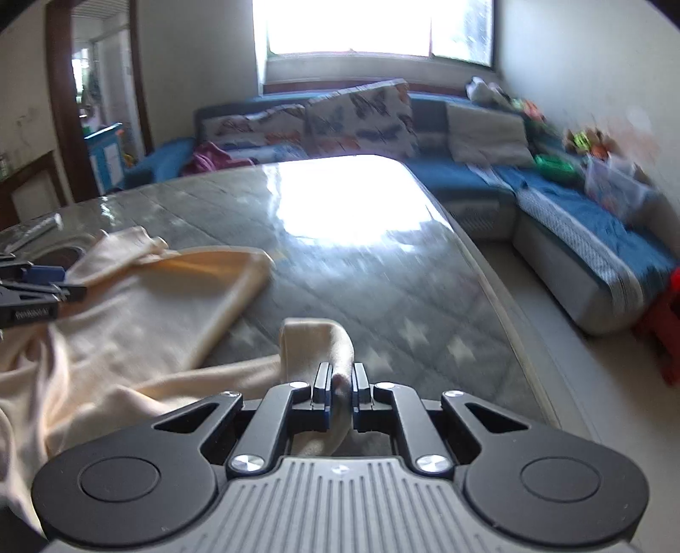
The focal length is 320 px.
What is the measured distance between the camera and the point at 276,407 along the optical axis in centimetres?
8.0

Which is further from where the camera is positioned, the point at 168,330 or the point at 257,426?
the point at 168,330

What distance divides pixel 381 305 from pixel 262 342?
0.324 feet

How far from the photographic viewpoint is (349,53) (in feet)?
6.529

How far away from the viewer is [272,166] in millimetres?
557

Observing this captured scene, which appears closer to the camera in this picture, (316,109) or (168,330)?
(168,330)

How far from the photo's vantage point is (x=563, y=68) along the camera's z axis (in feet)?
4.449

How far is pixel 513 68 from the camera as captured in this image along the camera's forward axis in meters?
1.892

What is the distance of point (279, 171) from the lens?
20.86 inches

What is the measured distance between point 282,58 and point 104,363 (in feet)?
8.497

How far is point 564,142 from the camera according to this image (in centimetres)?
148.0

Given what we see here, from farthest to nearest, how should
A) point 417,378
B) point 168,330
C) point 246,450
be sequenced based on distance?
point 168,330 > point 417,378 > point 246,450

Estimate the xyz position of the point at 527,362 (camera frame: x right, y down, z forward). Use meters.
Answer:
(0.143, 0.050, 0.206)

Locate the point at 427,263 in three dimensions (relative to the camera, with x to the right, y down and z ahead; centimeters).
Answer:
(8.8, -3.2, 30.3)

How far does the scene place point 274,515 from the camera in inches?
1.69

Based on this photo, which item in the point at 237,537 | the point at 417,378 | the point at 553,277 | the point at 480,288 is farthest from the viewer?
the point at 553,277

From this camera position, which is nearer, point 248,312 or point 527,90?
point 248,312

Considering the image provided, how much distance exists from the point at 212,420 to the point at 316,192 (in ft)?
1.366

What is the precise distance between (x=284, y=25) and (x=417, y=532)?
2.909 m

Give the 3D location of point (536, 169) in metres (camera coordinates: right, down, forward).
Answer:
(1.230, -0.781, 1.572)

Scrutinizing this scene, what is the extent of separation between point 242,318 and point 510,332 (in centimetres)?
21.9

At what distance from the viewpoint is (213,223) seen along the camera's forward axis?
383mm

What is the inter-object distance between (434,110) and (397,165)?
153.1 centimetres
